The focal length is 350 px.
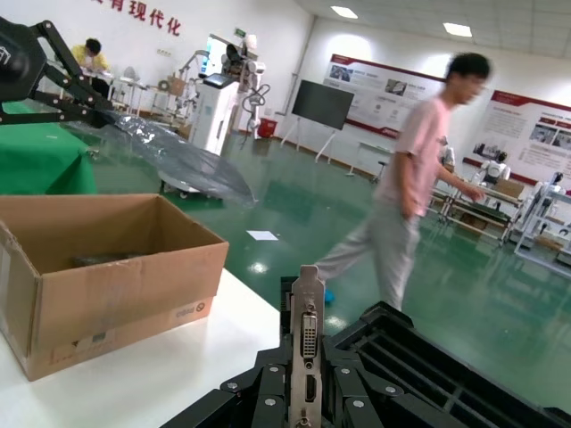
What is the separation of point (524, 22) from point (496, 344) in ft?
16.797

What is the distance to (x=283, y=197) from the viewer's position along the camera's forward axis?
4437 mm

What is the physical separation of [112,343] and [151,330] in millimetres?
66

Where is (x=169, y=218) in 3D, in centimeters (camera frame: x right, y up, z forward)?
(-25.4, -0.4, 75.5)

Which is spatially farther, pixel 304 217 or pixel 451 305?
pixel 304 217

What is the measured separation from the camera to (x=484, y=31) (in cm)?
597.4

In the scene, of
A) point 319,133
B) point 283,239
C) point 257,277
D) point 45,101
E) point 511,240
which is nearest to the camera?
point 45,101

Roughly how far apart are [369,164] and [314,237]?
4192 millimetres

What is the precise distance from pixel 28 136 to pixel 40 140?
0.139ft

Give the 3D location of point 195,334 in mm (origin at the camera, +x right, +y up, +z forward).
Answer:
(-168, -217, 639)

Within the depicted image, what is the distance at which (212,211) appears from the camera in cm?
326.8

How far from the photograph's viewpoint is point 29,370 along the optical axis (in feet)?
1.481

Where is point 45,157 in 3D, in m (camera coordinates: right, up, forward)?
(-0.923, 0.226, 1.323)

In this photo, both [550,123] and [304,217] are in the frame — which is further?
[550,123]

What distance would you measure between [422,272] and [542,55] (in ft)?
16.523

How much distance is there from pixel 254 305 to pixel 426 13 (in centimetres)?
713.3

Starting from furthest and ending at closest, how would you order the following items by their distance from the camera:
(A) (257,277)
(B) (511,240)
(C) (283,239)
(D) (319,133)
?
1. (D) (319,133)
2. (B) (511,240)
3. (C) (283,239)
4. (A) (257,277)

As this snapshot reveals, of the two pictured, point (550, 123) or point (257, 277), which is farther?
point (550, 123)

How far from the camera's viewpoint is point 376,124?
23.566 feet

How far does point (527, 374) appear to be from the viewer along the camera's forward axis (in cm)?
228.8

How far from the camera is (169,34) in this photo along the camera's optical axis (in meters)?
6.261

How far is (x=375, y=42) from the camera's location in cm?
728.9

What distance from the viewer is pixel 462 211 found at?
5643 millimetres
